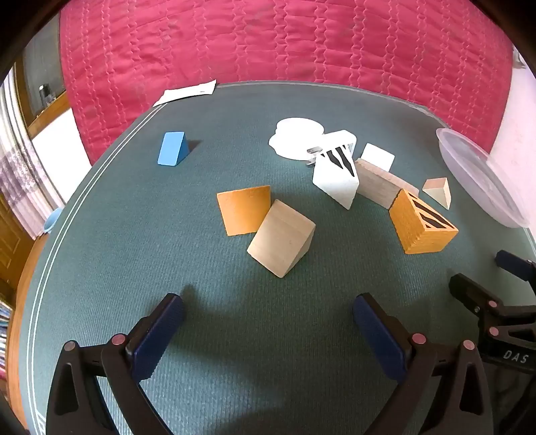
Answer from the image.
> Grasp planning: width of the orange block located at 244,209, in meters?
The orange block located at 244,209: about 0.030 meters.
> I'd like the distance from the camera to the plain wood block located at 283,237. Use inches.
I'd estimate 4.6 inches.
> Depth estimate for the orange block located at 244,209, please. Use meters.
Estimated at 0.123 meters.
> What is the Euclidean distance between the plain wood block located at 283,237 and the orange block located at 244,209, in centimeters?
2.9 centimeters or so.
